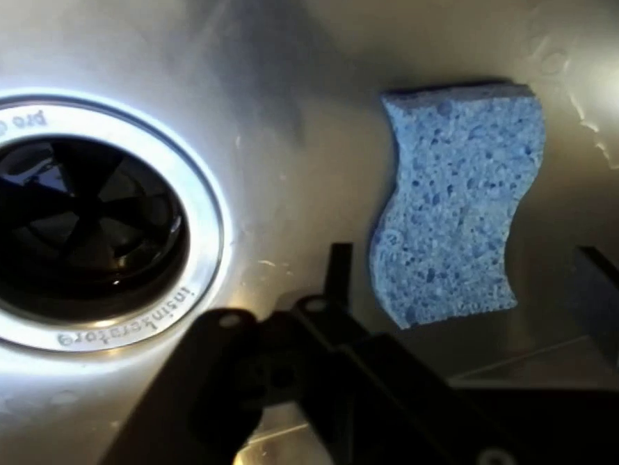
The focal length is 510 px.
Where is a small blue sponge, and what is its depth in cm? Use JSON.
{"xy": [470, 135], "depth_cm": 21.2}
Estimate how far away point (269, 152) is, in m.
0.212
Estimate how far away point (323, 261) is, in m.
0.244
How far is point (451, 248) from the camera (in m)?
0.238
